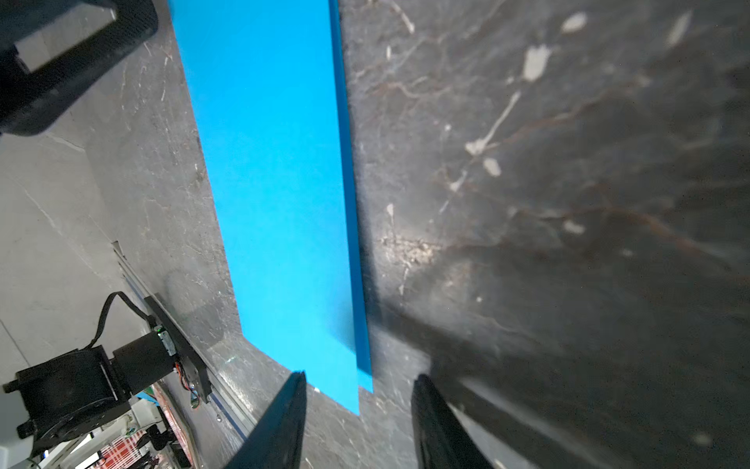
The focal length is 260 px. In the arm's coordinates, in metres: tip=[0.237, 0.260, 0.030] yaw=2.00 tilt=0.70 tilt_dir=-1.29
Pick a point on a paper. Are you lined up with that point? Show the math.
Paper: pixel (279, 183)
Going straight down, the gripper lands at: (385, 352)
Offset right in the image: about -0.052 m
Offset up in the image: about 0.060 m
Image right, in the arm's axes = (cos(yaw), sin(yaw)) = (cos(2.00), sin(2.00)) = (-0.416, 0.909)
Image up, in the arm's axes = (-sin(yaw), cos(yaw)) = (-0.909, -0.416)
Move = offset right * image right + offset up * image up = -0.052 * (-0.416, 0.909) + 0.060 * (-0.909, -0.416) = (-0.033, -0.072) m
New position = tip + move = (0.237, 0.260) + (-0.033, -0.072) = (0.204, 0.188) m
Distance to move = sqrt((-0.033)^2 + (-0.072)^2) = 0.079 m
Lined up (within 0.02 m)? 0.079 >= 0.02, so no
